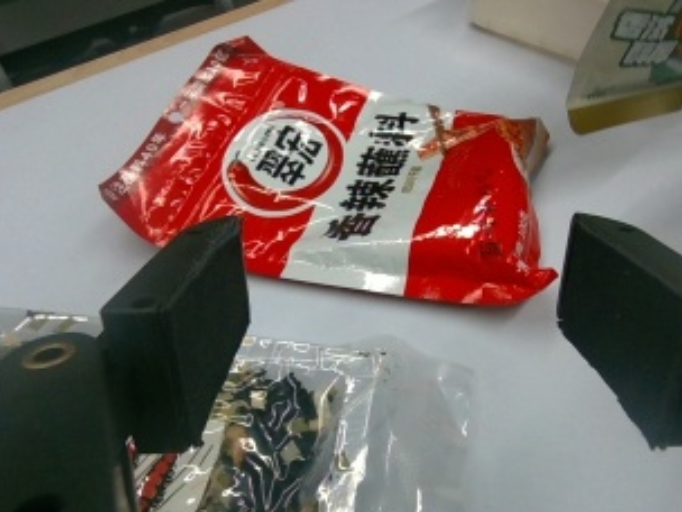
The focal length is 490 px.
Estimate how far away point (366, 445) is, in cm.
16.7
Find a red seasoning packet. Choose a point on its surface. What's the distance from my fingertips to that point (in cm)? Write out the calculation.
Where the fingertips would meet: pixel (395, 248), depth: about 10.8 cm
Red seasoning packet: pixel (373, 183), depth: about 26.5 cm
Ahead = object depth - fingertip depth = 26.5 - 10.8 = 15.7 cm
Right of the fingertips: about -0.5 cm
Down from the fingertips: about -4.3 cm
Total distance = sqrt(ahead^2 + right^2 + down^2) = sqrt(15.7^2 + (-0.5)^2 + (-4.3)^2) = 16.3 cm
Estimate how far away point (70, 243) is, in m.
0.25
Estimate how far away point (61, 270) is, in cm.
23.7
